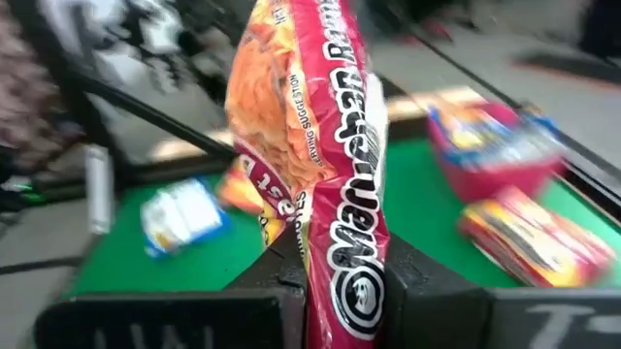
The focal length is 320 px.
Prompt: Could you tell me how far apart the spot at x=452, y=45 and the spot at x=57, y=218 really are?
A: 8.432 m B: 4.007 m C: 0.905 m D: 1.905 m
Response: B

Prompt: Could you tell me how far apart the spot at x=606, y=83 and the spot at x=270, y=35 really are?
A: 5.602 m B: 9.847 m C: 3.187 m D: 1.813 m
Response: C

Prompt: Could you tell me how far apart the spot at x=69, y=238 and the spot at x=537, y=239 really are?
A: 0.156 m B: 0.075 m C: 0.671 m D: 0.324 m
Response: C

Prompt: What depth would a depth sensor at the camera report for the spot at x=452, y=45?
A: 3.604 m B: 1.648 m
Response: A

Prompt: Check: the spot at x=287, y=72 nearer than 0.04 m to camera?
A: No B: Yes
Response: A

